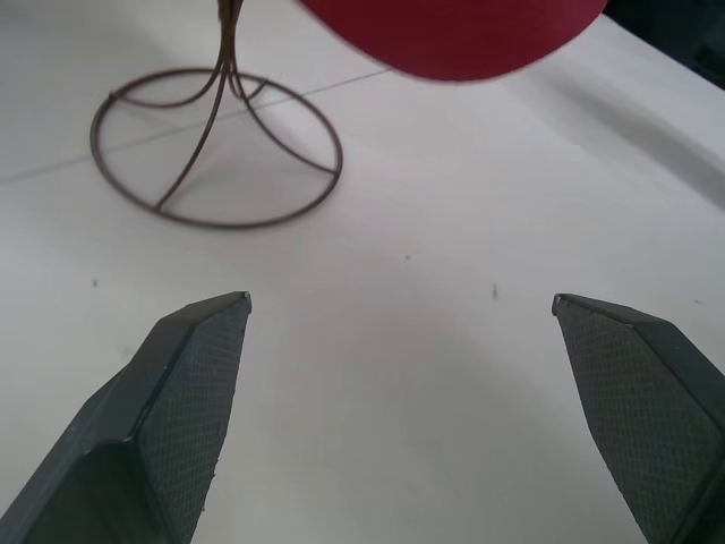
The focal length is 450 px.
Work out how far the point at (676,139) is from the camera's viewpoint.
46.5 cm
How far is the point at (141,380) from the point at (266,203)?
21.5 cm
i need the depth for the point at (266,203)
26.9 cm
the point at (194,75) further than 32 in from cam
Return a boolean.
false
